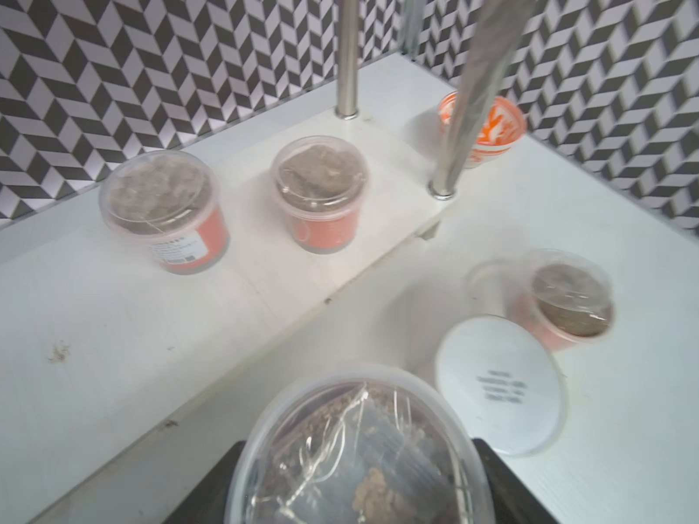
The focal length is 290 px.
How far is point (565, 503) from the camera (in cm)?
23.8
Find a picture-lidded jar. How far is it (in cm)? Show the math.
Pixel: (158, 197)
Opposite edges: (144, 244), (204, 163)
Size in the image = √((204 - 144)² + (244 - 163)²) = 101 px
Physical size ≈ 7.3 cm
Distance from the camera = focal length × physical size / size in the image = 290 × 7.3 / 101 = 21.0 cm
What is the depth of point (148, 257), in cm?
25.6
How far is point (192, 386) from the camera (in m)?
0.208
